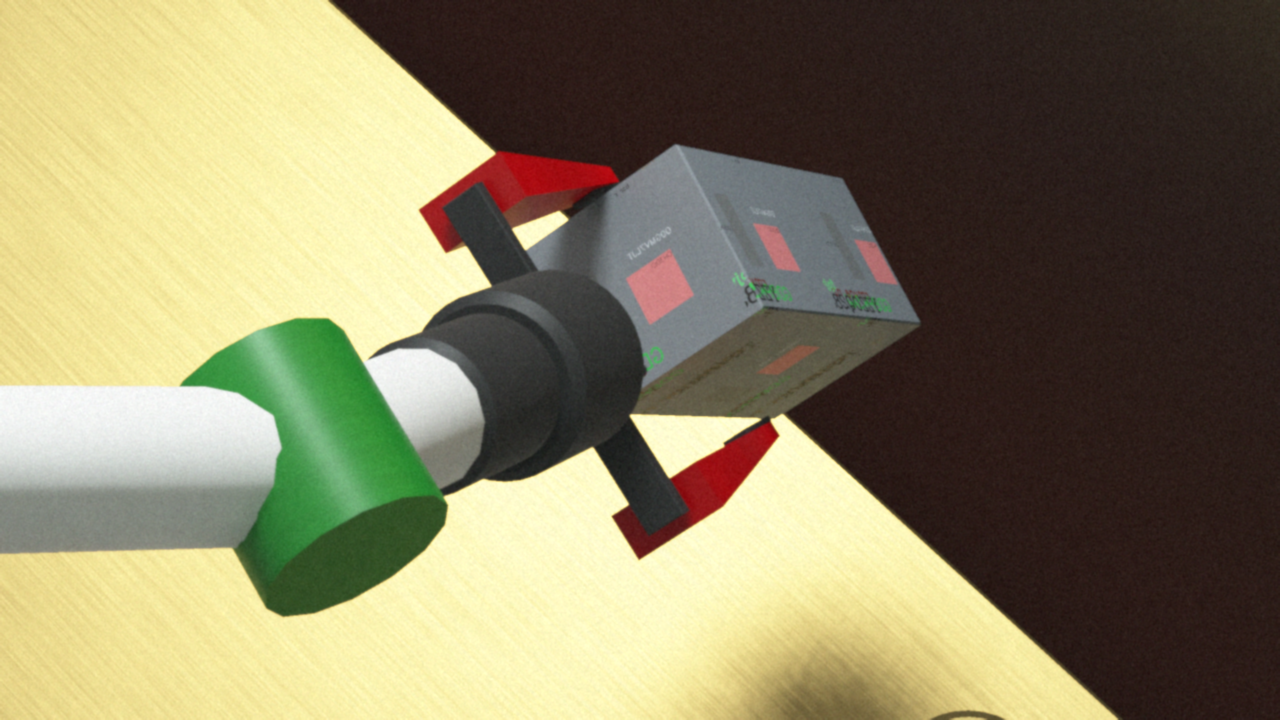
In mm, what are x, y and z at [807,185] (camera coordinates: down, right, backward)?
(-66, 64, -1138)

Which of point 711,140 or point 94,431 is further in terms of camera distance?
point 711,140

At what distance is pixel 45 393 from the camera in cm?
75.8

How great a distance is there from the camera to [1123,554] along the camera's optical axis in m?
1.793

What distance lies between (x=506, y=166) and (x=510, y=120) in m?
1.177

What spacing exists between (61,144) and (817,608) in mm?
433

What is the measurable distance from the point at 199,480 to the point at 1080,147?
0.739 m

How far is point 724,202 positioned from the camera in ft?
3.470

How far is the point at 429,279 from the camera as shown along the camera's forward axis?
4.634ft

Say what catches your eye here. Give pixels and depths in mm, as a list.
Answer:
- box (735,281): 1039 mm

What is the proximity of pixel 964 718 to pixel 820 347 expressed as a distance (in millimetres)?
175

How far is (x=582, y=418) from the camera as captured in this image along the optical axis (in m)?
0.914

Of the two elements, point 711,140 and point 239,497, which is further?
point 711,140

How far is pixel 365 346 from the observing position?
140.1 cm

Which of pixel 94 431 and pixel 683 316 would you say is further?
pixel 683 316

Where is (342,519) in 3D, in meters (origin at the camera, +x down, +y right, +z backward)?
(0.041, -0.077, -0.772)

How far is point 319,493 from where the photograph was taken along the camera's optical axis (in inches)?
30.51

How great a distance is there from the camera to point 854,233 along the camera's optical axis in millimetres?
1151
